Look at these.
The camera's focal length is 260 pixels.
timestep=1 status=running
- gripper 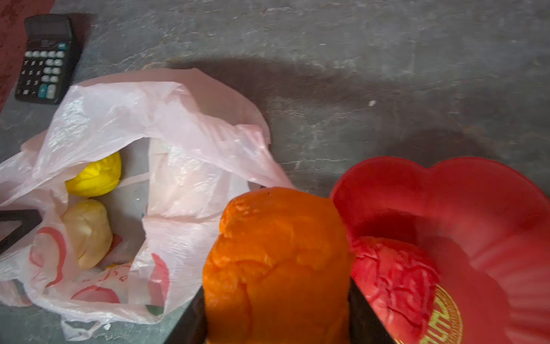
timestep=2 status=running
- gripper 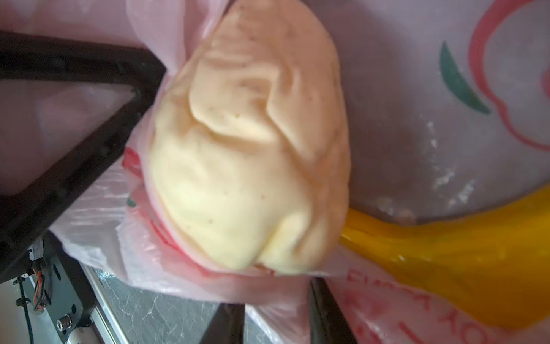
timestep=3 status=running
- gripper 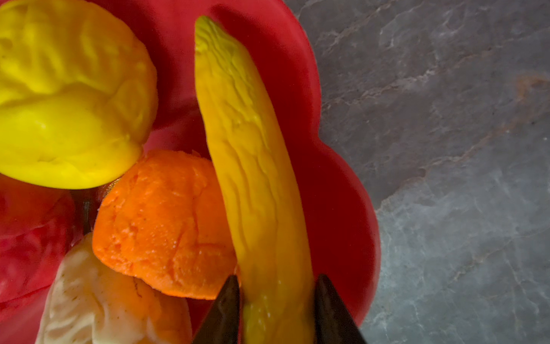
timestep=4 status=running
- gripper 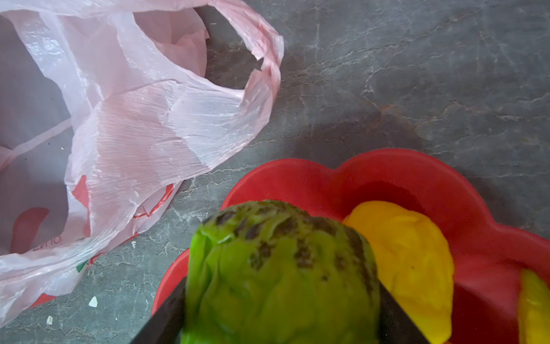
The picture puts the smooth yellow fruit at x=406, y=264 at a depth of 0.13 m.
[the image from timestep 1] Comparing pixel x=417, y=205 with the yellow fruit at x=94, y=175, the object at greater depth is the yellow fruit at x=94, y=175.
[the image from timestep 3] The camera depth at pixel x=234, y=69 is 0.08 m.
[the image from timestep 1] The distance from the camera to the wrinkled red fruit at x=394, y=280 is 0.19 m.
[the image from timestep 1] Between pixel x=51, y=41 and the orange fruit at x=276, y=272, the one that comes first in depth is the orange fruit at x=276, y=272.
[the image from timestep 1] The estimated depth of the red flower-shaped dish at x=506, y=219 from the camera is 0.21 m.
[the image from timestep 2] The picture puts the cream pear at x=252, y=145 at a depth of 0.06 m.
